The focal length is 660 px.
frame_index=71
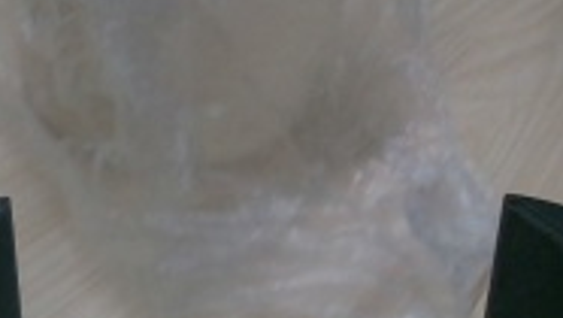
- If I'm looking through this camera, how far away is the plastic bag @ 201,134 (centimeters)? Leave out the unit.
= 21.3
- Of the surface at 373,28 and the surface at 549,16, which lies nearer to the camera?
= surface at 373,28
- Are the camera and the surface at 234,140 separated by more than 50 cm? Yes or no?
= No
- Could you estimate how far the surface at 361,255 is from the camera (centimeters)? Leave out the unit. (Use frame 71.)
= 22.8
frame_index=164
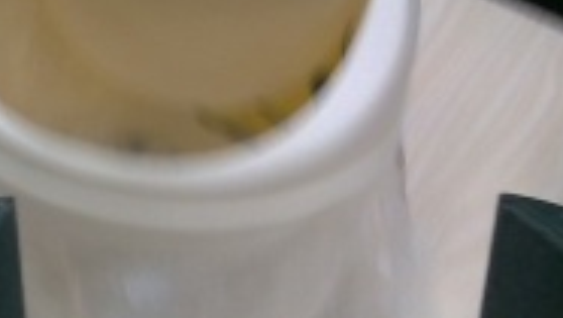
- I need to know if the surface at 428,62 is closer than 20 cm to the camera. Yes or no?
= No
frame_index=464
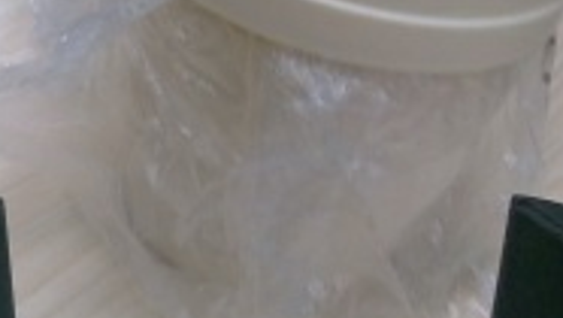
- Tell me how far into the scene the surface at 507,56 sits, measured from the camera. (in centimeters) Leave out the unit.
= 17.4
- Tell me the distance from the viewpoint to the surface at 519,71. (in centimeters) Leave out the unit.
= 20.2
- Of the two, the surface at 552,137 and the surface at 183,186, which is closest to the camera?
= surface at 183,186
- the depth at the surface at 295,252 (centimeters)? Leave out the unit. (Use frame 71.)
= 22.6
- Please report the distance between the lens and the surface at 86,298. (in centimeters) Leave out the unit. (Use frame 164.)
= 15.2
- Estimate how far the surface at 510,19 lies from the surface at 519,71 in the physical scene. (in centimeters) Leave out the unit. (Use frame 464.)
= 4.0
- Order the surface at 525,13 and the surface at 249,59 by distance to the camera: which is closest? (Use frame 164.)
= surface at 249,59
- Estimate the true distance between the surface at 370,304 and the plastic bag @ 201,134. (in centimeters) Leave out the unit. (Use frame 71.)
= 7.9
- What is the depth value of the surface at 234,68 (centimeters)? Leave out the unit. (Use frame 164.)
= 17.8
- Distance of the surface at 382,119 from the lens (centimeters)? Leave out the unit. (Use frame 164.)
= 15.5
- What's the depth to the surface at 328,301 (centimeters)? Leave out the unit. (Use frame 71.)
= 22.2
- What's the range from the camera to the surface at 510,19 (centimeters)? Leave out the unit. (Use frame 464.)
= 16.6
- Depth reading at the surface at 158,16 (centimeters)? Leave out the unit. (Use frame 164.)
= 16.6
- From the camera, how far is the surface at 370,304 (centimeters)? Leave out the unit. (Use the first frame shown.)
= 22.2
